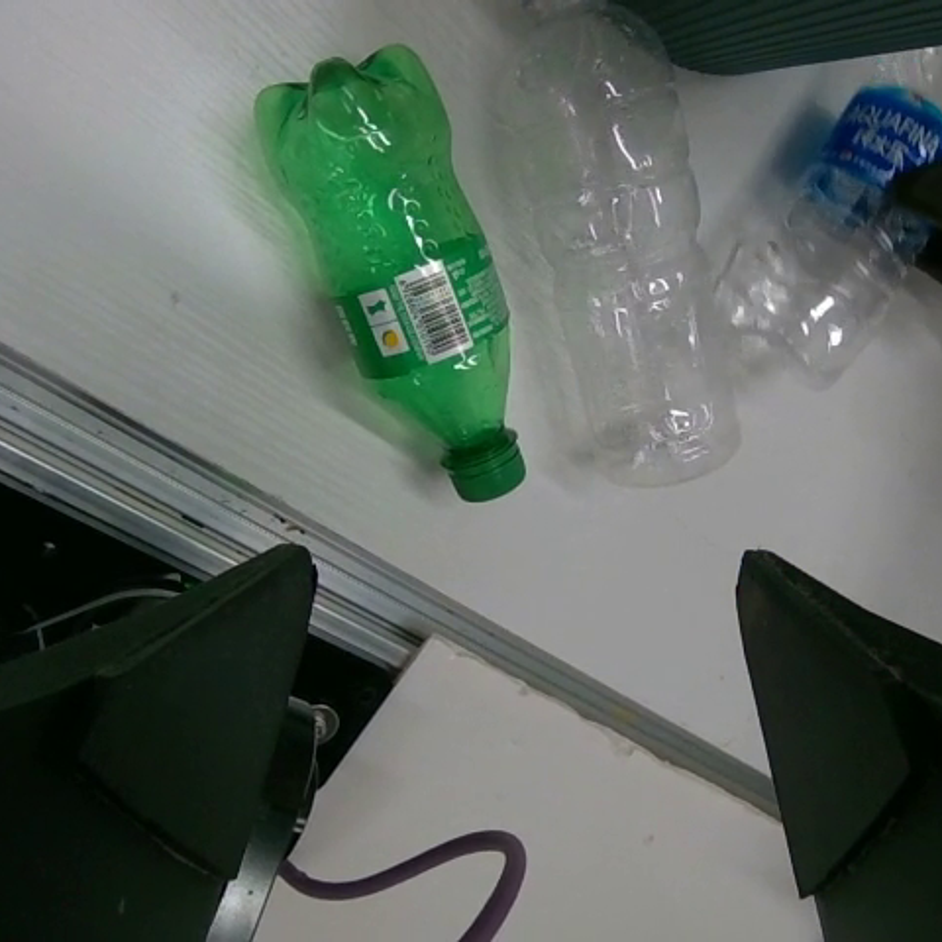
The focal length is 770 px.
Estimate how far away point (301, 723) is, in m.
0.221
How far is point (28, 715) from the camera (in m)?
0.071
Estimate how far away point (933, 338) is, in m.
0.422
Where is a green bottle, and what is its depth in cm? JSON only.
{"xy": [356, 142], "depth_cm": 24.1}
